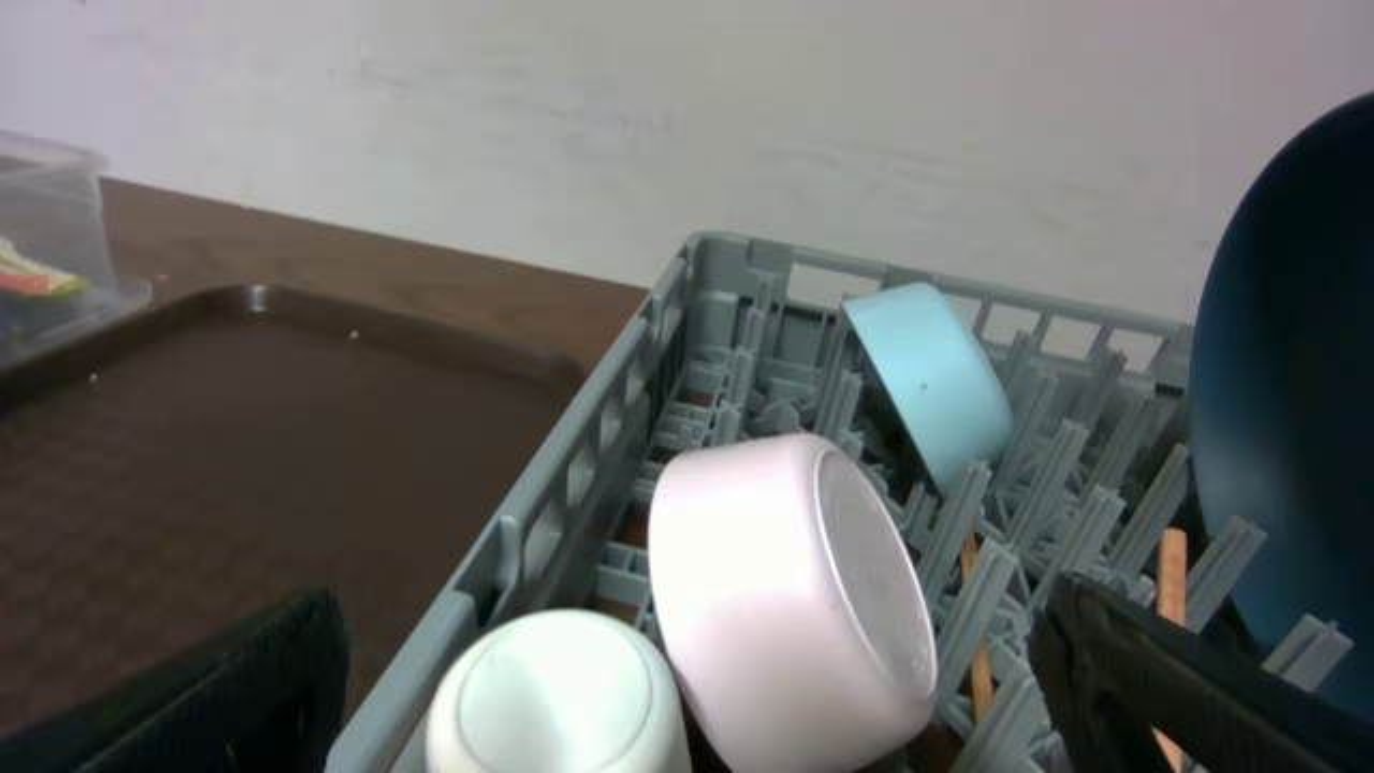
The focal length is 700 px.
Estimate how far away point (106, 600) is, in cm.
27.9
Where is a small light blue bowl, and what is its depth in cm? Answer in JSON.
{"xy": [924, 346], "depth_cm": 33.5}
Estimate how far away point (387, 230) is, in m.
0.655
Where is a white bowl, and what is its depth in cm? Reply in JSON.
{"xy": [795, 621], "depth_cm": 18.9}
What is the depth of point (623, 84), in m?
0.553
